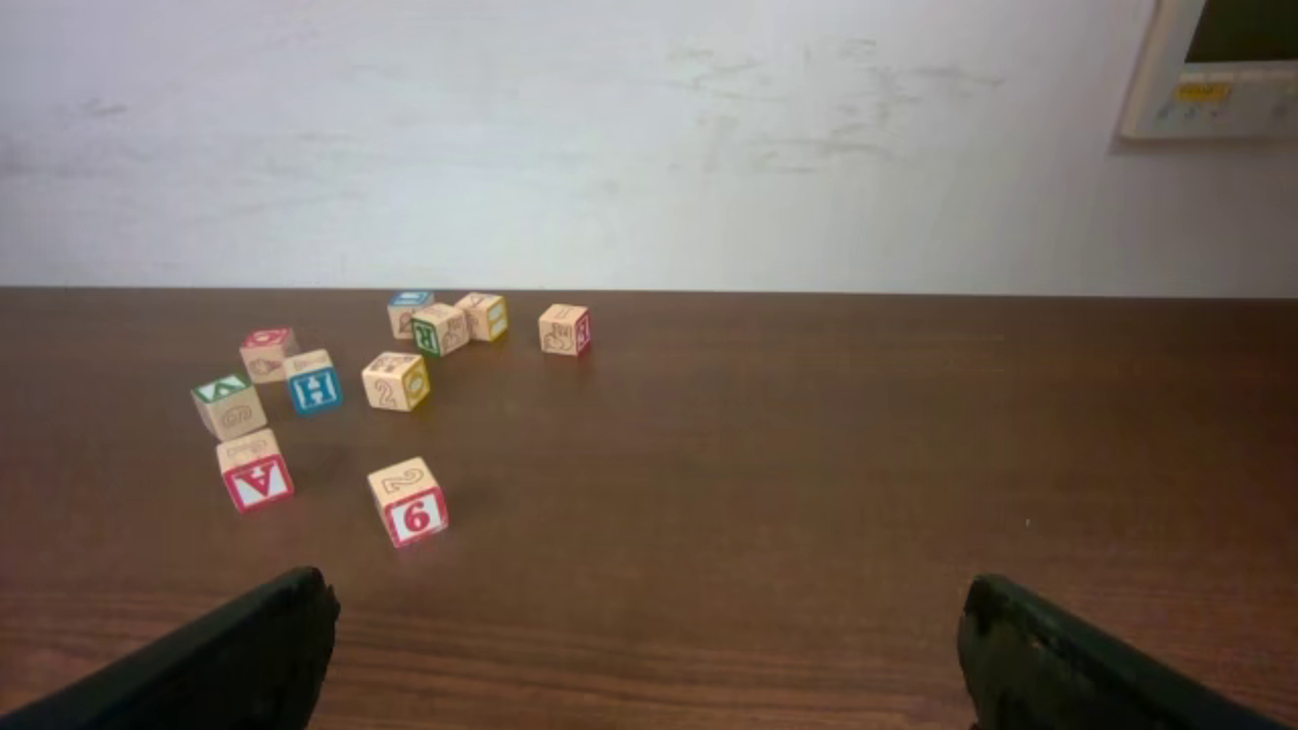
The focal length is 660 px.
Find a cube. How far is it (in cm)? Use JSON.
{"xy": [402, 485], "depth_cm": 33.9}
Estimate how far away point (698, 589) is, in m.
0.316
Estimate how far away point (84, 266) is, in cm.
67.3
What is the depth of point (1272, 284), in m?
0.595
